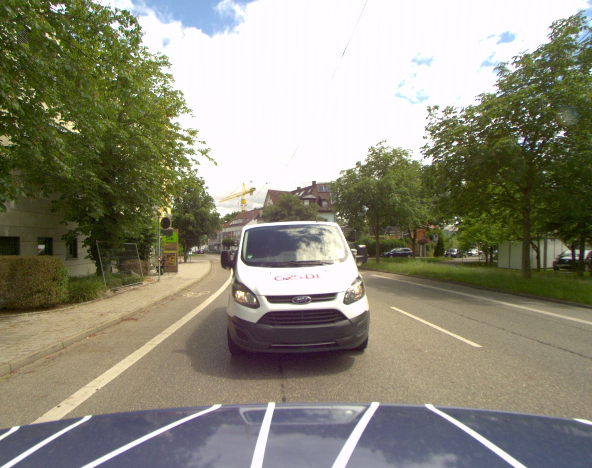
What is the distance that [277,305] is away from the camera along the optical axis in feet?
11.6

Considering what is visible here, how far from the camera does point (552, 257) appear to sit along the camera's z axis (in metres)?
23.3

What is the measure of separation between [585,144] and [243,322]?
11386 mm

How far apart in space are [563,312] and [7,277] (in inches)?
550

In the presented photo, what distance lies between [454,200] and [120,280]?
50.2 feet

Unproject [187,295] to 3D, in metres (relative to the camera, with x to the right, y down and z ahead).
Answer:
(-4.16, 2.36, 11.24)

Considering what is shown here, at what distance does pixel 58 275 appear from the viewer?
7.74 metres

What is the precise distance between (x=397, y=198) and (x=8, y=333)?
19443mm

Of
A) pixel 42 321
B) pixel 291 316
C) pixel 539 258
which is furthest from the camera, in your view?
pixel 539 258

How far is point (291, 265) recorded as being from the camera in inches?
169

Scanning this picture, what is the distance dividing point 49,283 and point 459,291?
43.4ft

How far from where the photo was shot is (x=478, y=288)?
12030 mm

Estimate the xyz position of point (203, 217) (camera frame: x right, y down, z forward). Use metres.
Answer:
(-10.57, -1.77, 33.82)

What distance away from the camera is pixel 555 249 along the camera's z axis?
23.5 m

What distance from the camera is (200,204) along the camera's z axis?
1310 inches

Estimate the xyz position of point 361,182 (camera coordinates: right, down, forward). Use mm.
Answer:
(4818, -3847, 23917)

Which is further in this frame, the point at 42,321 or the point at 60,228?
the point at 60,228

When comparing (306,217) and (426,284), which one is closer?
(426,284)

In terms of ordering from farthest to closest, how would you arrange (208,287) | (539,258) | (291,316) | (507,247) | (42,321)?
(507,247) > (539,258) > (208,287) > (42,321) > (291,316)

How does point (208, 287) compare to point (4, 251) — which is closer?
point (4, 251)

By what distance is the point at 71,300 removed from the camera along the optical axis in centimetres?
868

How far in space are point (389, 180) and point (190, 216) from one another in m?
20.6

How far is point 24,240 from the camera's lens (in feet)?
31.7
